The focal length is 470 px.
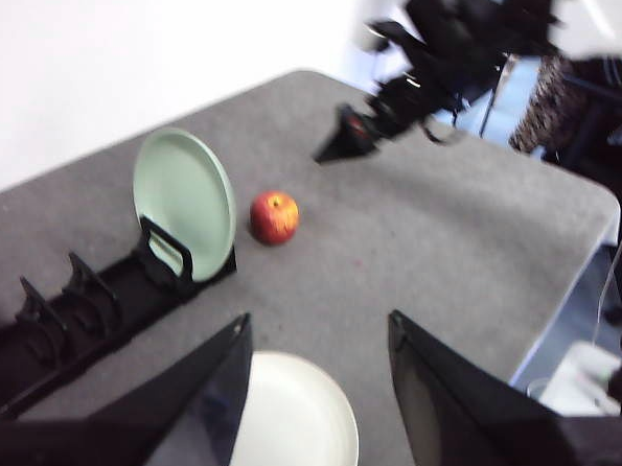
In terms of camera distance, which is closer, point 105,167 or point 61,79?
point 61,79

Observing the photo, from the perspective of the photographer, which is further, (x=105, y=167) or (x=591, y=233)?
(x=105, y=167)

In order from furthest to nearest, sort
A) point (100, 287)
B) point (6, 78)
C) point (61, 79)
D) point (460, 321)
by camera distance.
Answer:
point (61, 79) → point (6, 78) → point (460, 321) → point (100, 287)

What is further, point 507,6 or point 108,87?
point 108,87

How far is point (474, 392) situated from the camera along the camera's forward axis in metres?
0.09

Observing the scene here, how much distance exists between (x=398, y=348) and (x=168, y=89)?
916 millimetres

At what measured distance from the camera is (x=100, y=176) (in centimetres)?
81.7

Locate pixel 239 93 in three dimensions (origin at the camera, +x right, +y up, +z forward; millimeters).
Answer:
(-157, 309, 1053)

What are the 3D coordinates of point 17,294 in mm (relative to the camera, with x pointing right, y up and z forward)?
(-380, -79, 626)

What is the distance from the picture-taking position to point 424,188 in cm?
82.2

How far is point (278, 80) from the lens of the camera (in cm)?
110.2

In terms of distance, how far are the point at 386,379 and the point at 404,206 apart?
0.32 metres

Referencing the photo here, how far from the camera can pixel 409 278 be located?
66.8 cm

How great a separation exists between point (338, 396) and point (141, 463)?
46.6 cm

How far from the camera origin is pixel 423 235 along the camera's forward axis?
28.88 inches

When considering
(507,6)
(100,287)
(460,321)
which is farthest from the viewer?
(460,321)

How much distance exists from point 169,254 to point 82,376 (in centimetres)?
18.0

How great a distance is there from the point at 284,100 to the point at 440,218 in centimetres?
46.4

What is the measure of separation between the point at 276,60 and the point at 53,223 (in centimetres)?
61.7

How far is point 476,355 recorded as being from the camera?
579 mm

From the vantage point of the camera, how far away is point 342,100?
104.4cm

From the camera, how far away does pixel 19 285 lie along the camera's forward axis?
0.64 meters

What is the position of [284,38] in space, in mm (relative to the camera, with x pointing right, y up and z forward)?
(-59, 442, 1079)
